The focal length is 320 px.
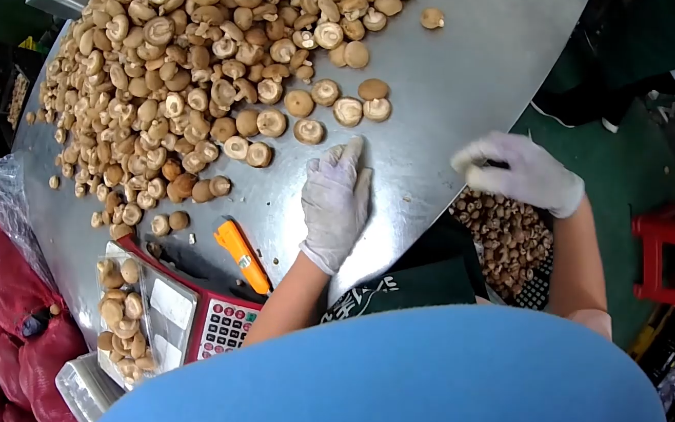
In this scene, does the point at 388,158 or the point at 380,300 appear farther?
the point at 388,158

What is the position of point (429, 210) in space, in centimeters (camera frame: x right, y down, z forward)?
(13.0, -0.1, 42.9)

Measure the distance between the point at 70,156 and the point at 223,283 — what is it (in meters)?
0.545

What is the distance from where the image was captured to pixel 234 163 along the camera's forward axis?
1.615 ft

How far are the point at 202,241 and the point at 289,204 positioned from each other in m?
0.176

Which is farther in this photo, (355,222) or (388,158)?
(388,158)

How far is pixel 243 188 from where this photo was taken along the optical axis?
48.8 cm

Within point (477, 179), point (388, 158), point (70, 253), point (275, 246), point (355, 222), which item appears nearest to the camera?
point (477, 179)

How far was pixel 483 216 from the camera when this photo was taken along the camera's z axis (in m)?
1.045

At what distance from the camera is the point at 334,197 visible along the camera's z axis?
1.229ft

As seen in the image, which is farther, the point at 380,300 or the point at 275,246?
the point at 275,246

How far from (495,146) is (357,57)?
23.3 centimetres

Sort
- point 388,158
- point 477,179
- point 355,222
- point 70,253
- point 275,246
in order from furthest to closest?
point 70,253
point 275,246
point 388,158
point 355,222
point 477,179

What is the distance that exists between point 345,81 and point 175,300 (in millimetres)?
414

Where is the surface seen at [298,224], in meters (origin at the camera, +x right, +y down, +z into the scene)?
(-0.059, 0.020, 0.475)

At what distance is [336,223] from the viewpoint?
0.372 metres

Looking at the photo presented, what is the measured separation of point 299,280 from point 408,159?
0.219m

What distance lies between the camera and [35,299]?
60.3cm

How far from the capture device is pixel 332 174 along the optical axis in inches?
15.19

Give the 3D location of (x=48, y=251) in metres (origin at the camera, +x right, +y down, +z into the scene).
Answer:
(-0.853, 0.123, 0.639)

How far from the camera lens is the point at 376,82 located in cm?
41.7

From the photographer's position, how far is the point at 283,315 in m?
0.377

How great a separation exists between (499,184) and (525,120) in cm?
97.3
